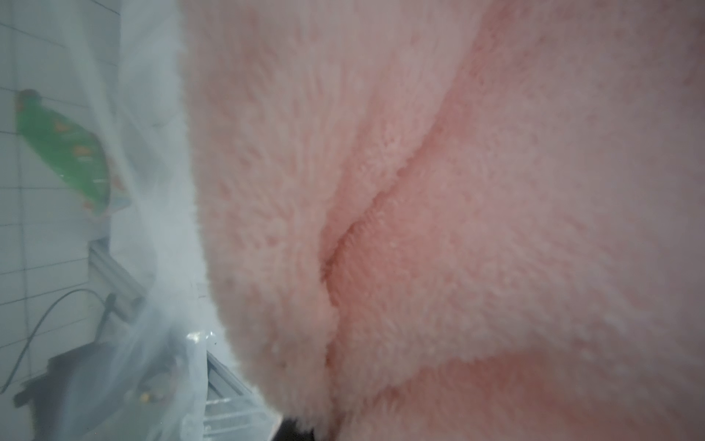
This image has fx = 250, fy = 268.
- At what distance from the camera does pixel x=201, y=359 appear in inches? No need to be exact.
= 14
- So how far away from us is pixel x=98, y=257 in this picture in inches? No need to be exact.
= 20
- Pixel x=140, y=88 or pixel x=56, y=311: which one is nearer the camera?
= pixel x=140, y=88
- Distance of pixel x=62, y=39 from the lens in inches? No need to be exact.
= 15
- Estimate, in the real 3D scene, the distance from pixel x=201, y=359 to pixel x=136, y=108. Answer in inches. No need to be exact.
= 15
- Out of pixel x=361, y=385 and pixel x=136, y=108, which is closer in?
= pixel x=361, y=385
